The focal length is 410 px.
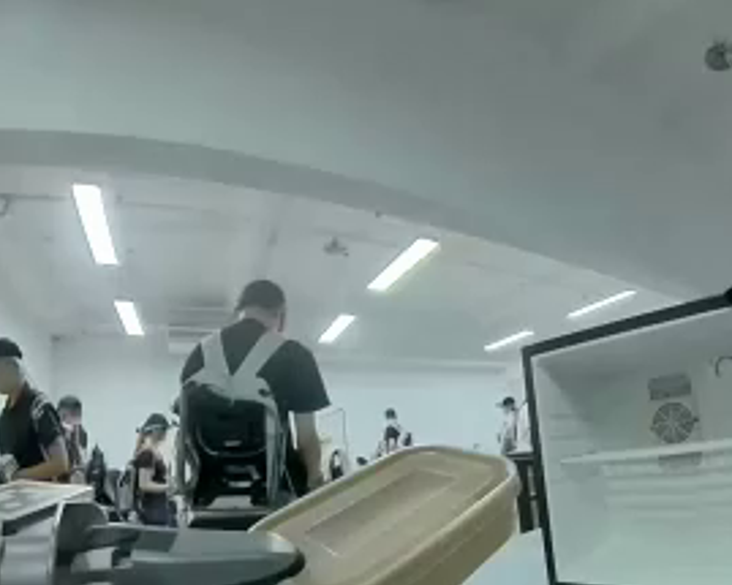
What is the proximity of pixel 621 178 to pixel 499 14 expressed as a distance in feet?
4.141

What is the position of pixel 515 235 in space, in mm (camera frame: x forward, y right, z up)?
(2177, 782, 334)

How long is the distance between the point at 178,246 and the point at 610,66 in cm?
380.4

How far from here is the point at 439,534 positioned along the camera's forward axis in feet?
0.632

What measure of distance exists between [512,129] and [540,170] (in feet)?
0.900

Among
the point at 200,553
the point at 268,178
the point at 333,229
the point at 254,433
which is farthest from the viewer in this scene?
the point at 333,229

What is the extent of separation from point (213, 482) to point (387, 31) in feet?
6.934

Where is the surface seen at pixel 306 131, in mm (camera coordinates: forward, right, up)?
(1803, -265, 650)

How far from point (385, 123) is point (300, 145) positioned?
429 millimetres

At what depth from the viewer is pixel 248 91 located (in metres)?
1.776

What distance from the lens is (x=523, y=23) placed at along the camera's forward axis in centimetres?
207.7

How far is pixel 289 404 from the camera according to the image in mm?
1395

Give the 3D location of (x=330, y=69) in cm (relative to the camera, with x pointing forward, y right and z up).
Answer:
(195.0, -21.2, 100.6)

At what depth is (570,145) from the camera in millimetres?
2300

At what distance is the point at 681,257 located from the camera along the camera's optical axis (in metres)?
2.465

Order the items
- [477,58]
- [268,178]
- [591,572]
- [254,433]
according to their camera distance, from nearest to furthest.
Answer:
[591,572] → [254,433] → [268,178] → [477,58]

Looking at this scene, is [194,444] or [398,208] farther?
[398,208]

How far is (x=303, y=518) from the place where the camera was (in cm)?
23.5

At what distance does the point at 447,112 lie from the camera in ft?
6.918

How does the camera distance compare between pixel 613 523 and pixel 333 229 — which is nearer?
pixel 613 523

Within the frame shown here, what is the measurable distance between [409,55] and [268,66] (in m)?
0.707

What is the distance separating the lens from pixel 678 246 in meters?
2.456

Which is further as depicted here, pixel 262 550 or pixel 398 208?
pixel 398 208
